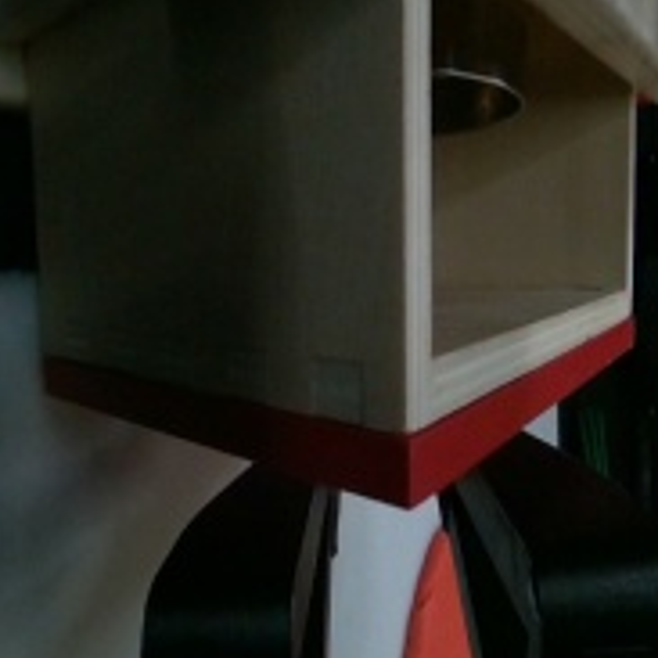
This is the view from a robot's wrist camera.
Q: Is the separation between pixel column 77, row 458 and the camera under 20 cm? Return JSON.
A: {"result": true}
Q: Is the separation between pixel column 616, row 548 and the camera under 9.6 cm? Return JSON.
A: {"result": true}
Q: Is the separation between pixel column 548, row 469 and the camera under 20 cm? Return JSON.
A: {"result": true}
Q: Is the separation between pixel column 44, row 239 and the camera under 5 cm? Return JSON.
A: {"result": false}
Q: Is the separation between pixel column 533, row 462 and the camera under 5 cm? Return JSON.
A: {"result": false}
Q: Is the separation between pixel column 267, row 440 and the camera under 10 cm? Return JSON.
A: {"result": true}
